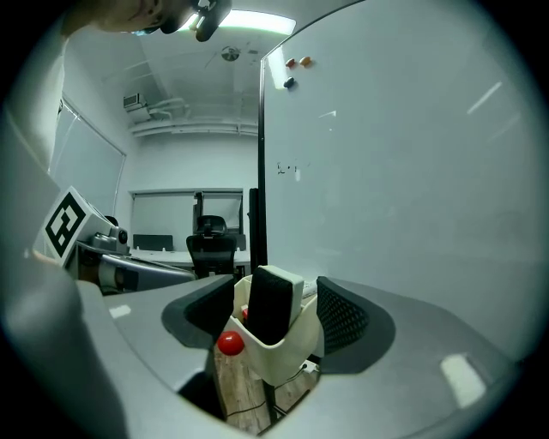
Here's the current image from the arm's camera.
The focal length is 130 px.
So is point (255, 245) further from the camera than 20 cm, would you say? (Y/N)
Y
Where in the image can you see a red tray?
no red tray in this image
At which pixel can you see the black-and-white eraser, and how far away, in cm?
(273, 304), 10.7 cm
